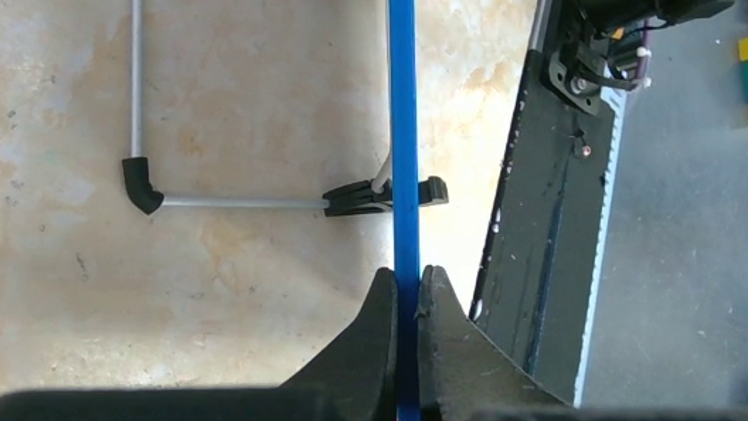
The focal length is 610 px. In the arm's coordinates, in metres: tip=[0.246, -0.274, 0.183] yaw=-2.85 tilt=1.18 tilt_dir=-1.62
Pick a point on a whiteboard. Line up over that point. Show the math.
Whiteboard: pixel (403, 75)
Where the gripper would land: (181, 298)
Offset right in the image: about -0.015 m (as if seen from straight overhead; perspective puts the point's pixel right of the landing spot)
Offset up in the image: about 0.045 m
Image right, in the arm's axes = (cos(yaw), sin(yaw)) = (cos(-2.85), sin(-2.85)) = (-0.958, -0.287)
Image up, in the arm's axes = (-sin(yaw), cos(yaw)) = (0.287, -0.958)
Move = offset right * image right + offset up * image up = -0.015 * (-0.958, -0.287) + 0.045 * (0.287, -0.958) = (0.027, -0.039) m
Target = tip + move = (0.246, -0.274) + (0.027, -0.039) = (0.273, -0.313) m
Length of the move = sqrt(0.027^2 + (-0.039)^2) = 0.047 m
Lined up already (within 0.02 m)? 0.047 >= 0.02, so no
